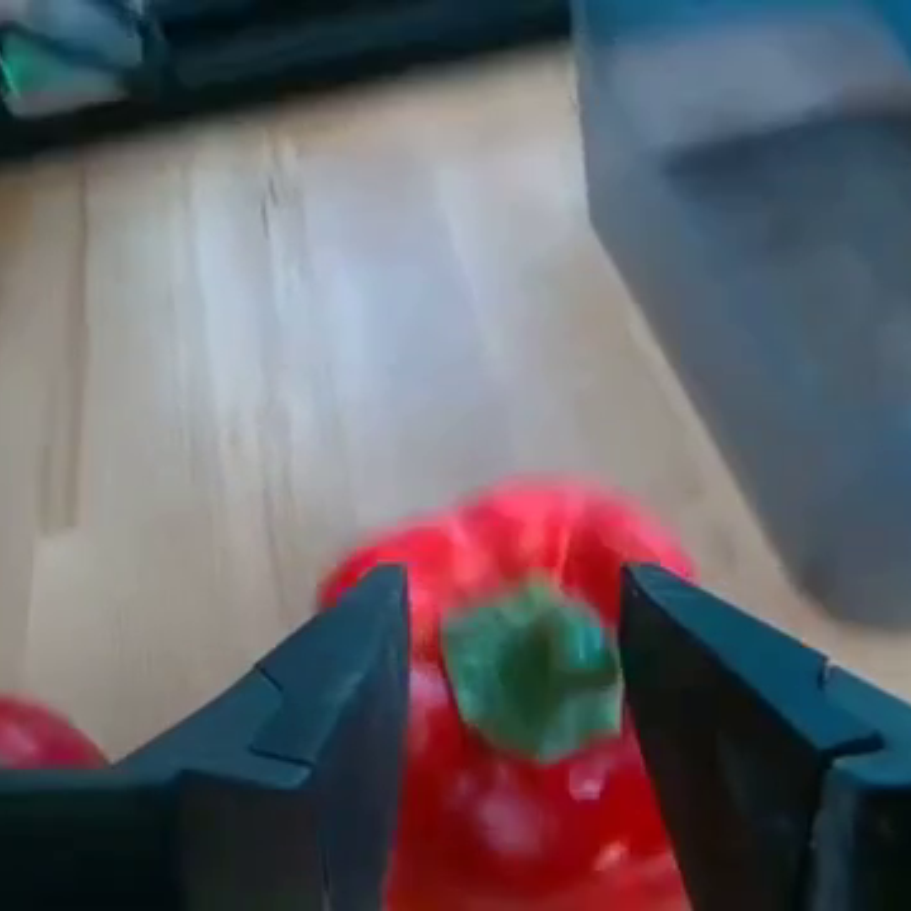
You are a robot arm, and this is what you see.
The red pepper at (530, 684) remains still. In the picture, must the grey basket at (866, 355) travel down or up to get to it?
Answer: down
Looking at the picture, is the grey basket at (866, 355) to the right or to the left of the fingertips?
Answer: right
Going by the photo, to move the grey basket at (866, 355) to where the red pepper at (530, 684) is, would you go right or left?
Answer: left
does moving the red pepper at (530, 684) to the grey basket at (866, 355) mean bringing it closer to the camera or farther from the camera?
Answer: farther
